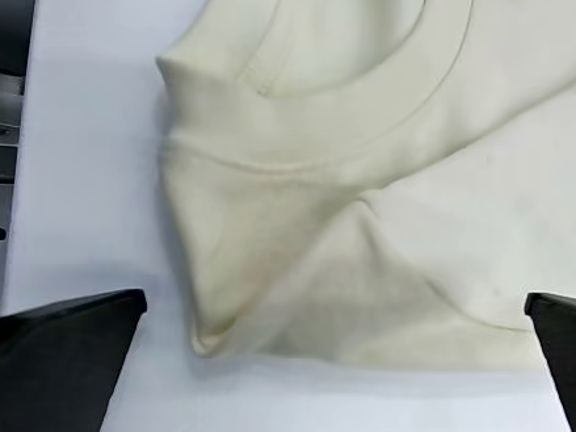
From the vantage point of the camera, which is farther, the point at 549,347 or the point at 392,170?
the point at 392,170

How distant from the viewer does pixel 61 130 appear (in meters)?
0.12

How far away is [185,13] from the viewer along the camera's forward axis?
130 millimetres

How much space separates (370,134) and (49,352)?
0.323 feet

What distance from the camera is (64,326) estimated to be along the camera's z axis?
74 mm

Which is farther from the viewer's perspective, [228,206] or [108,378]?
[228,206]

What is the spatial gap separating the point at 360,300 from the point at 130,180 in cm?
7.1

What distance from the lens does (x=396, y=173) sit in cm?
12.7

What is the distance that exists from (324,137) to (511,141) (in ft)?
0.23

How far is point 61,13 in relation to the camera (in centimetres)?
12.6

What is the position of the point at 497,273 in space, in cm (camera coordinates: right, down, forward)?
(7.2, 1.9, 12.7)

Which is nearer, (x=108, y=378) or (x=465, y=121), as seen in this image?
(x=108, y=378)

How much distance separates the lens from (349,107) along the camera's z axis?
4.89 inches

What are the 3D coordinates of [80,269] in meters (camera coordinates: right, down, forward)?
(-0.053, 0.014, 0.110)

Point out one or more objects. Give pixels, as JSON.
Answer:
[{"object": "T-shirt", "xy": [445, 201]}]

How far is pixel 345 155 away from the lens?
0.403 feet

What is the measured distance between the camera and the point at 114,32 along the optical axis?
126mm

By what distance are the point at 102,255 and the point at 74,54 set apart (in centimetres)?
5.6
